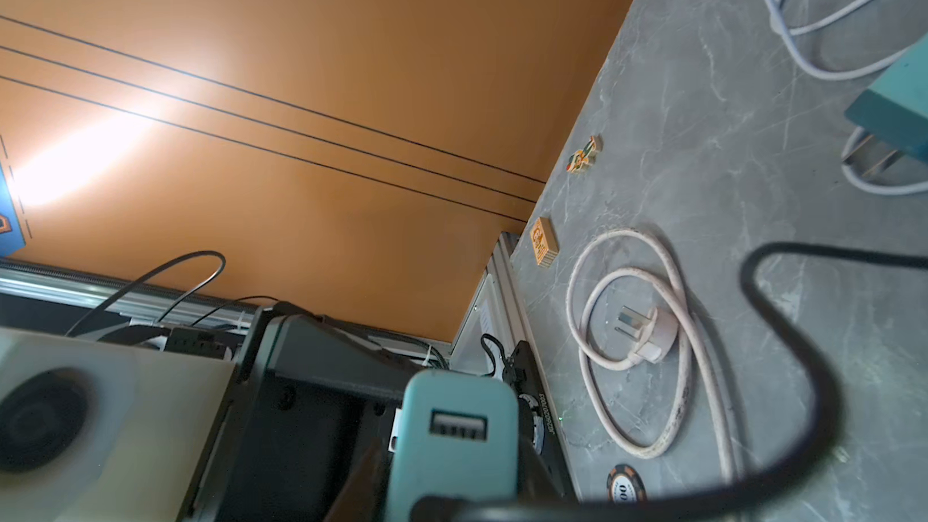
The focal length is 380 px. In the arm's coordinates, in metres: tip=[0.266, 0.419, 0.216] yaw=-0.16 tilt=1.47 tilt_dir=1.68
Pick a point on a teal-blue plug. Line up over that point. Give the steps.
Teal-blue plug: pixel (904, 111)
Where the gripper would land: (452, 460)
Offset right in the picture: about 0.092 m
Offset up in the picture: about 0.121 m
Picture right, in the arm's axes = (cos(yaw), sin(yaw)) = (cos(-0.16), sin(-0.16)) = (0.987, -0.159)
Picture up, in the arm's axes = (-sin(yaw), cos(yaw)) = (0.159, 0.987)
Move = offset right * picture right + offset up * picture up = 0.092 * (0.987, -0.159) + 0.121 * (0.159, 0.987) = (0.110, 0.105) m
Goal = tip + move = (0.266, 0.419) + (0.110, 0.105) = (0.376, 0.524) m
Length of the move = sqrt(0.110^2 + 0.105^2) = 0.152 m
Lined up to begin with (within 0.02 m)? 0.152 >= 0.02, so no
